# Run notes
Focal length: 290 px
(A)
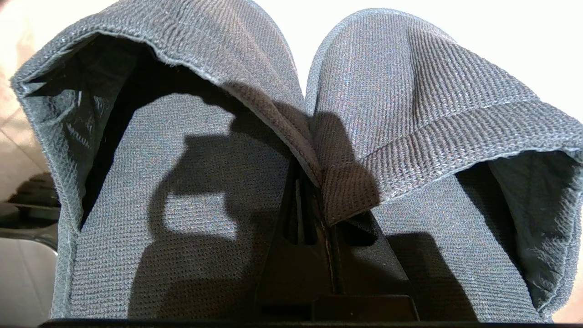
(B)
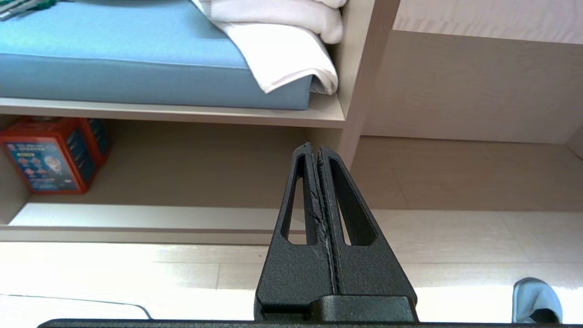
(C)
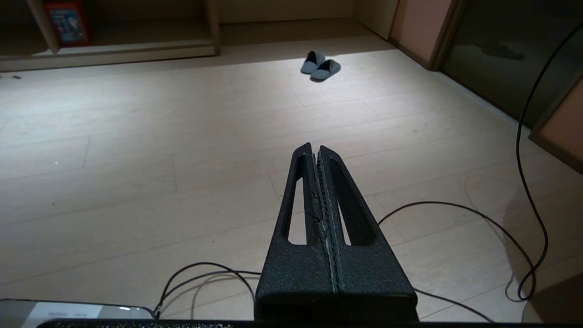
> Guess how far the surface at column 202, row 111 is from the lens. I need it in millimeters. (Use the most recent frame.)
Around 1330 mm.
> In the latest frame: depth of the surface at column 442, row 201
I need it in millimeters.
The camera is 1019 mm from the surface at column 442, row 201.
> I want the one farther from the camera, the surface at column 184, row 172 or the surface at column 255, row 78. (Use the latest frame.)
It would be the surface at column 255, row 78.
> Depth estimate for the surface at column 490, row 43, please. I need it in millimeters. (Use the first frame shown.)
I'd say 496 mm.
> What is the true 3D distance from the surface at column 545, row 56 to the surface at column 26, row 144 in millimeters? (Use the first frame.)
It comes to 895 mm.
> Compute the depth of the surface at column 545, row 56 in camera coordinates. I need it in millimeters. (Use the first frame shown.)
Close to 503 mm.
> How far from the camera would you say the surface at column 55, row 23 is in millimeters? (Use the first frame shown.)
The surface at column 55, row 23 sits about 454 mm away.
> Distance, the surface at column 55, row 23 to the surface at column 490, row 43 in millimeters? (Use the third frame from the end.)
It comes to 708 mm.
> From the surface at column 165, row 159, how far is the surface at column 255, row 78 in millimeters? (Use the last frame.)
approx 731 mm
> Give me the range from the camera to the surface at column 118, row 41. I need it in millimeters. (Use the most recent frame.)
1635 mm.
